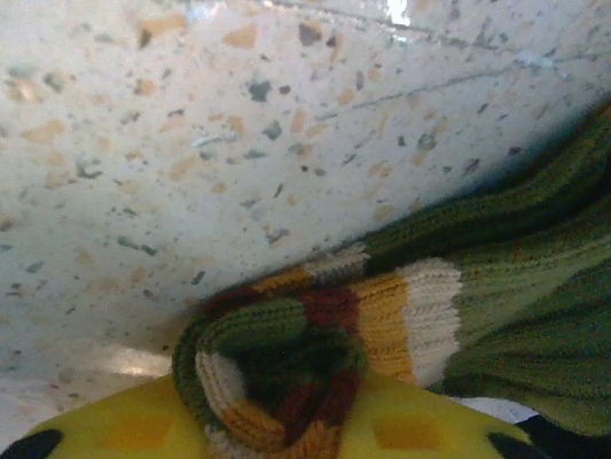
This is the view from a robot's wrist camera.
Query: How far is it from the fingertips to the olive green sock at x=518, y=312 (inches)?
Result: 2.1 in
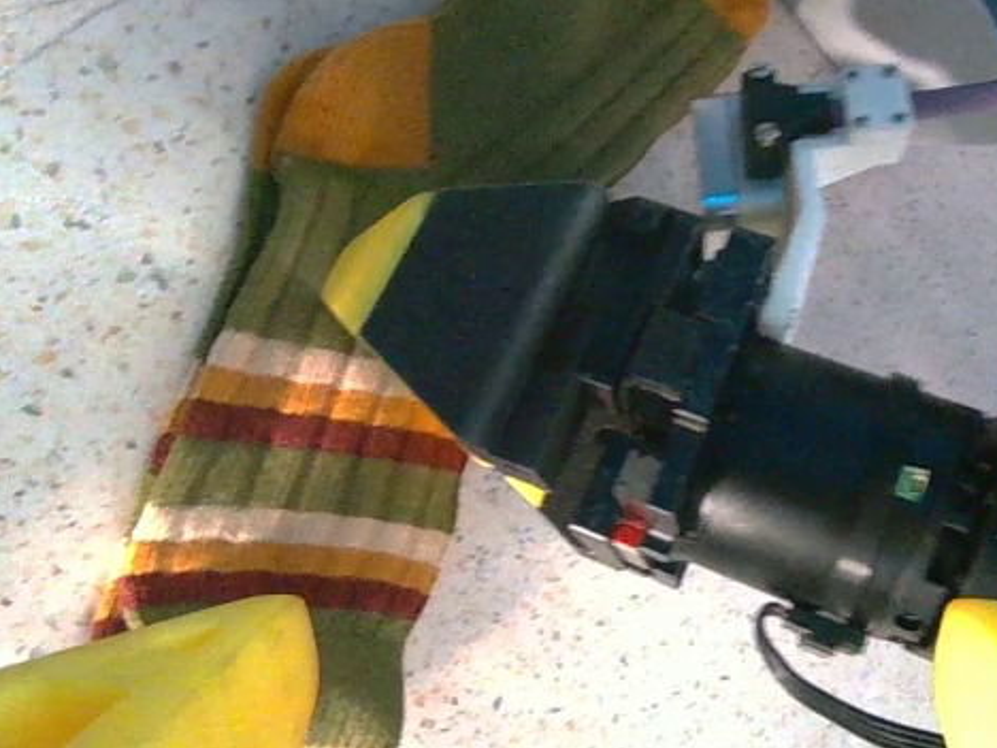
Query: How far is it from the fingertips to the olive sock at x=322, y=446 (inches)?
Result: 5.9 in
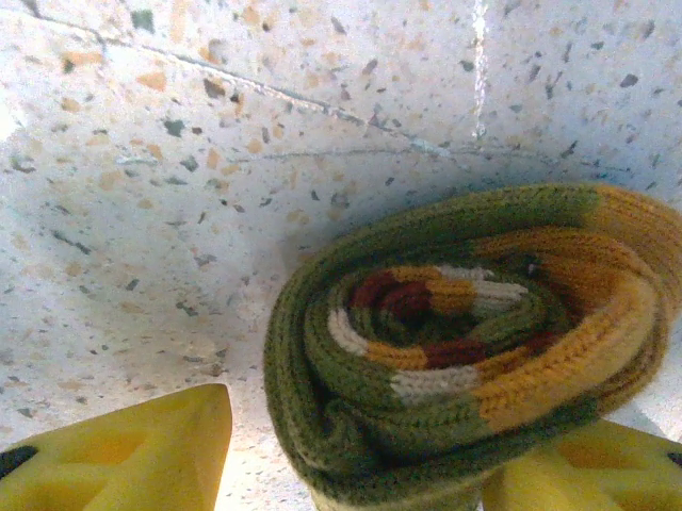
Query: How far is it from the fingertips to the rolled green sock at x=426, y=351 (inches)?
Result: 1.4 in
